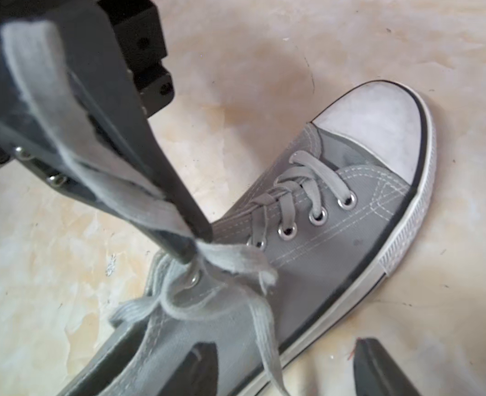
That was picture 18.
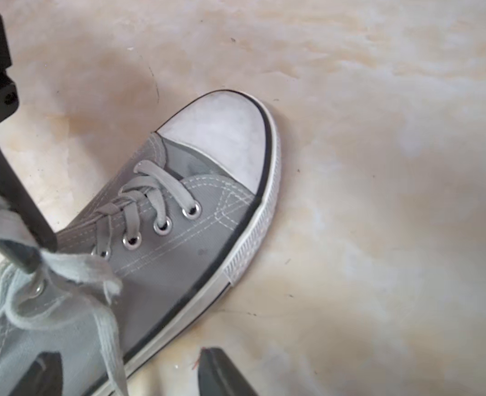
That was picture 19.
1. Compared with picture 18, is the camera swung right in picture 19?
yes
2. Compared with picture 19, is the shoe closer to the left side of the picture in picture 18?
no
